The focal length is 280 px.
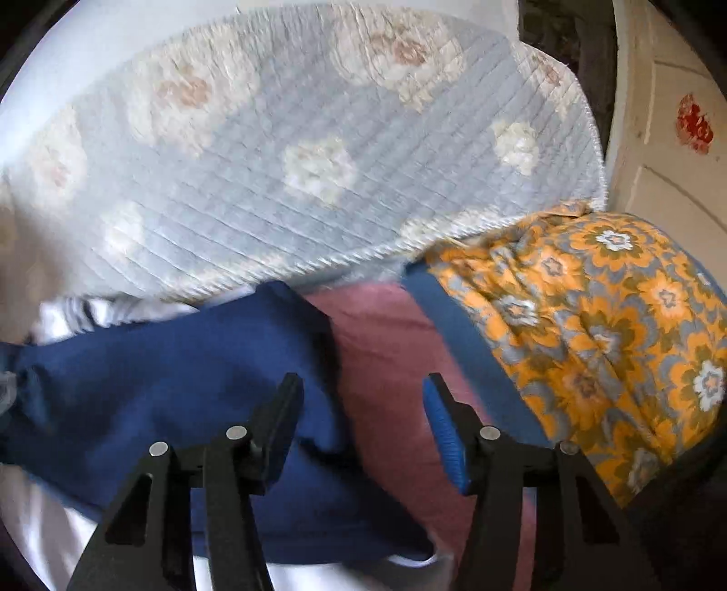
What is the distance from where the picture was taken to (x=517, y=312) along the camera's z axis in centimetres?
24.7

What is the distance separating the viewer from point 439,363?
8.19 inches

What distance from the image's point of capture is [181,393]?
15.5 cm

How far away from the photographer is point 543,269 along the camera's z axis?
0.246 metres

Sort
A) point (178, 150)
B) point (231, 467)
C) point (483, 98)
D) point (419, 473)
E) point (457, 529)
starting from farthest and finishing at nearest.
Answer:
point (483, 98), point (178, 150), point (419, 473), point (457, 529), point (231, 467)

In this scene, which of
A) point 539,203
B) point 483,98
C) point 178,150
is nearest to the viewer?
point 178,150

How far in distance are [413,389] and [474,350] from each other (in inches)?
2.56

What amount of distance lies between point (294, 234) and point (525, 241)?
0.304 metres

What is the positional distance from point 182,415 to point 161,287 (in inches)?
8.29

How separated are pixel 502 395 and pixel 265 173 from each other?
33.8 cm

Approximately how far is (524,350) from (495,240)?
7.43 inches

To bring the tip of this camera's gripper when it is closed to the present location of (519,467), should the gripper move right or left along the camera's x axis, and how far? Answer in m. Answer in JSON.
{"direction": "right", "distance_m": 0.038}

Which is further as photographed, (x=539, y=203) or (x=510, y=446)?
(x=539, y=203)

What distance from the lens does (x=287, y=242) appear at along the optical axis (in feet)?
1.022

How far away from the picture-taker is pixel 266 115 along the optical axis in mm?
269

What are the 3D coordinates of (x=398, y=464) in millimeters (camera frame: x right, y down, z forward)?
(21, 96, 148)

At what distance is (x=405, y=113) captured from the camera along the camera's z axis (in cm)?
29.9

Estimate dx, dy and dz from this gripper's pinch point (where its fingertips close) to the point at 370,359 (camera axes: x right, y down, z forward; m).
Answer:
(0.004, 0.006, 0.085)

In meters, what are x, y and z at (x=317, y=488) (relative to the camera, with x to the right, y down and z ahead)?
(-0.024, 0.093, 0.119)

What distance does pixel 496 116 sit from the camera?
0.309 m

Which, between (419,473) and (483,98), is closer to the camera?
(419,473)

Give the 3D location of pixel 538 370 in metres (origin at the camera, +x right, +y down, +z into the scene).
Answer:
(0.141, 0.052, 0.188)

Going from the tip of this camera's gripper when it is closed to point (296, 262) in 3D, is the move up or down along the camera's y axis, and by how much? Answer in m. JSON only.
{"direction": "up", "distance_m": 0.086}

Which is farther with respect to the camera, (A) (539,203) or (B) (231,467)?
(A) (539,203)

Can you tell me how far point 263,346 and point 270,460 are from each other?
12.6cm

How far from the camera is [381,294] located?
28.8 centimetres

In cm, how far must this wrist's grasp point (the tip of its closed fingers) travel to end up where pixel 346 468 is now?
5.5
